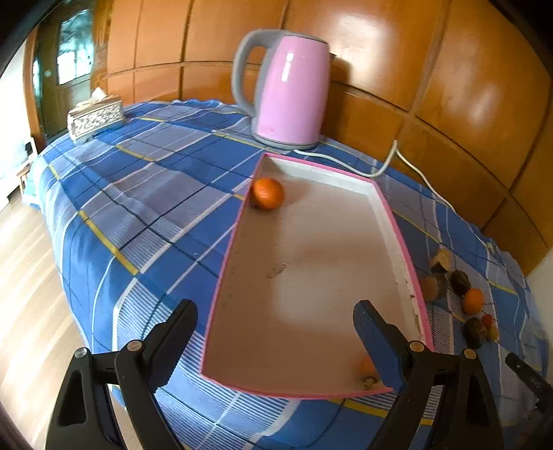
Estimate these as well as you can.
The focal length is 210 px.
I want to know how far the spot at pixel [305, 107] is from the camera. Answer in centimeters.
33.7 centimeters

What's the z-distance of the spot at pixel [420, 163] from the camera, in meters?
0.434 meters

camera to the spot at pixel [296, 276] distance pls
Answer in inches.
7.8 inches

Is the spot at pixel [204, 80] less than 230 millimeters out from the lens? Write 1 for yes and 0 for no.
0

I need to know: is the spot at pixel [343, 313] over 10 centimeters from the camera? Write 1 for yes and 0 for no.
1

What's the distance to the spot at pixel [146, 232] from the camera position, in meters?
0.199 meters

